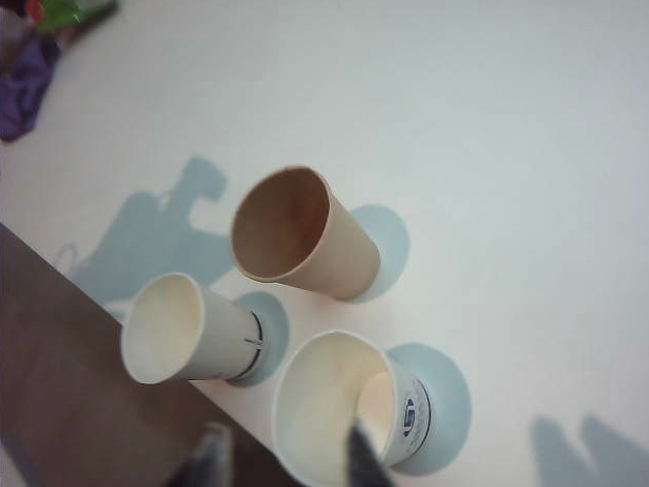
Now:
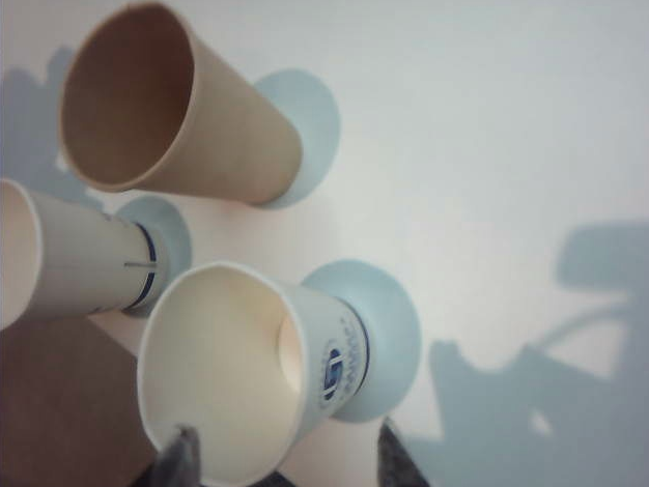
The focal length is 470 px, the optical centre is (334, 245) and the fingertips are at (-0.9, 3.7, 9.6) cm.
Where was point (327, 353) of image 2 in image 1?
[406, 399]
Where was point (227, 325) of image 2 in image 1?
[328, 382]
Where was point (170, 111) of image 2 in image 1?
[294, 233]
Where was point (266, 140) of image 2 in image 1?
[360, 253]
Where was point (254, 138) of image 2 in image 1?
[354, 251]
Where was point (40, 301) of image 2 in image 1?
[195, 359]
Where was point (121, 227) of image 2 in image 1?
[243, 312]
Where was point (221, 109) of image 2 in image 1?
[340, 231]
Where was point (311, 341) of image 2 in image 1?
[398, 385]
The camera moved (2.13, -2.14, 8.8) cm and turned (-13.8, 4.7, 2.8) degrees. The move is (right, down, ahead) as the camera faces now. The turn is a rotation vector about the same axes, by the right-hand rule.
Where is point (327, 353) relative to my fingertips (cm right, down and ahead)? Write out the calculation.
Match in image 1: (406, 399)
Lens distortion: small
Without the rotation = (406, 399) rotated by (13.8, -4.7, -2.8) degrees = (369, 277)
Shift in y = 277 − 353 = -76 px
Pixels from centre = 277 − 245 = 32 px
Depth = (focal length × move down − pixels from centre × move ahead) ÷ shift = (470 × (-2.14) − 32 × 8.8) ÷ (-76) = (-1005.8 − 281.6) ÷ (-76) = -1287.4 ÷ (-76) = 16.9 cm
Right of the camera = (x − centre x) × depth ÷ focal length = (327 − 334) × 16.9 ÷ 470 = -0.3 cm
Down from the camera = (y − centre y) × depth ÷ focal length = (353 − 245) × 16.9 ÷ 470 = 3.9 cm
Offset = (right, down, depth) − fingertips = (-0.3, 3.9, 16.9) − (-0.9, 3.7, 9.6) = (0.6, 0.2, 7.3) cm
Is that point where the fingertips would close? no
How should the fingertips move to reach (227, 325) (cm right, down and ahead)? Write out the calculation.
Match in image 1: (328, 382)
Lens distortion: small
Without the rotation = (328, 382) rotated by (13.8, -4.7, -2.8) degrees = (294, 266)
Shift in x = 294 − 227 = 67 px
Pixels from centre = 294 − 334 = -40 px
Depth = (focal length × move right − pixels from centre × move ahead) ÷ shift = (470 × 2.13 − (-40) × 8.8) ÷ 67 = (1001.1 − (-352)) ÷ 67 = 1353.1 ÷ 67 = 20.2 cm
Right of the camera = (x − centre x) × depth ÷ focal length = (227 − 334) × 20.2 ÷ 470 = -4.6 cm
Down from the camera = (y − centre y) × depth ÷ focal length = (325 − 245) × 20.2 ÷ 470 = 3.4 cm
Offset = (right, down, depth) − fingertips = (-4.6, 3.4, 20.2) − (-0.9, 3.7, 9.6) = (-3.7, -0.3, 10.6) cm
Is that point where the fingertips would close? no
